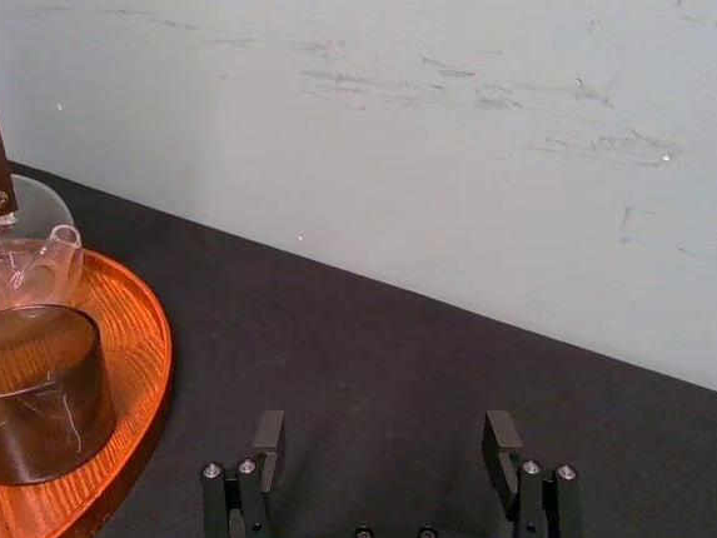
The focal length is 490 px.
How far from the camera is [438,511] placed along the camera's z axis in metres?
0.246

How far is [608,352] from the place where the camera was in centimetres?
38.1

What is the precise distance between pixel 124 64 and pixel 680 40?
447mm

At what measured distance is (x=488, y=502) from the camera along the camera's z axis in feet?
0.830

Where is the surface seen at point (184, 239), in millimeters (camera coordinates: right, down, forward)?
(-162, -27, 461)

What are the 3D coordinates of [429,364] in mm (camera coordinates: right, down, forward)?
(50, 67, 343)

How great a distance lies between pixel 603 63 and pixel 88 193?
0.494 m

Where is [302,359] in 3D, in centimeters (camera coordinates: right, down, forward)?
(-3.8, 6.1, 33.3)

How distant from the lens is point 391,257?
427 mm

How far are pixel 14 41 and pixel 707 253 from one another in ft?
2.137

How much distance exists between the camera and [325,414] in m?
0.294

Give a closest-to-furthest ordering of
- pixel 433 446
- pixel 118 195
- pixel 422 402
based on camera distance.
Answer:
pixel 433 446
pixel 422 402
pixel 118 195

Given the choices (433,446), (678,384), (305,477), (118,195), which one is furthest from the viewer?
(118,195)

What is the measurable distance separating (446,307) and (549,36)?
21.0 centimetres

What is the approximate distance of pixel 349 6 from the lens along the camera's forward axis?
0.358 meters

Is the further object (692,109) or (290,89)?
(290,89)

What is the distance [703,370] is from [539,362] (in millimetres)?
123

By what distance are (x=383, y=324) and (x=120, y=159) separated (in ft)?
1.097

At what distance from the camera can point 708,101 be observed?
0.295 m

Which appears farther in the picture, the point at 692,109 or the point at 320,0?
the point at 320,0

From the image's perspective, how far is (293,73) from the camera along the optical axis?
0.396 meters

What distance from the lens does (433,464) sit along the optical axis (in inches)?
10.63

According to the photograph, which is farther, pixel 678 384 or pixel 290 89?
pixel 290 89
